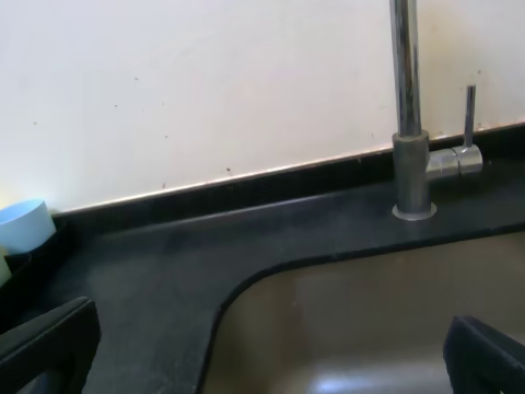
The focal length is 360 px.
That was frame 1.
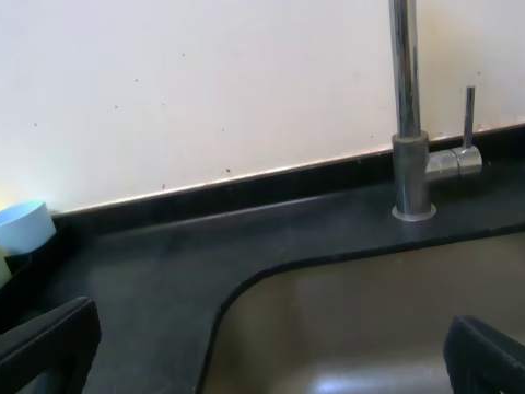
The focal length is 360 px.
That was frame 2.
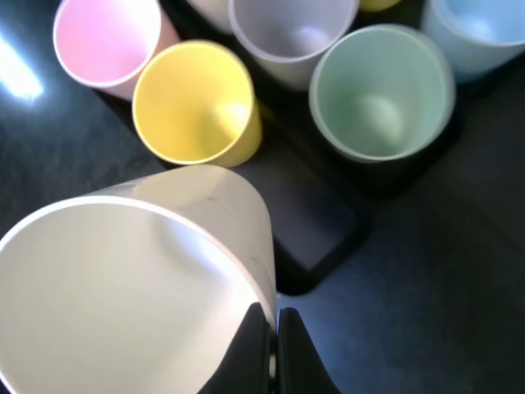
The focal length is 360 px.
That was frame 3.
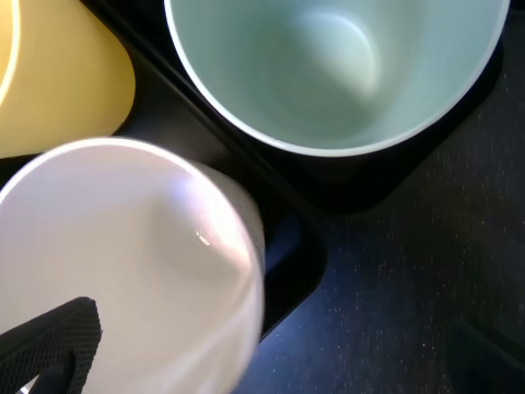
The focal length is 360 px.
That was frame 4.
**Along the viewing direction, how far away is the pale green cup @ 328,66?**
around 15.1 centimetres

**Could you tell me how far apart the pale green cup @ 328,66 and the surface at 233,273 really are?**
around 9.8 centimetres

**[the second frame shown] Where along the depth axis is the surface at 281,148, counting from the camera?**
around 48.1 centimetres

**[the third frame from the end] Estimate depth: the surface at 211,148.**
around 48.9 centimetres

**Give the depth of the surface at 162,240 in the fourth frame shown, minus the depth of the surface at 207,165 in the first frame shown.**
-34.6 centimetres

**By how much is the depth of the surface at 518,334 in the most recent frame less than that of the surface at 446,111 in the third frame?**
2.6 centimetres

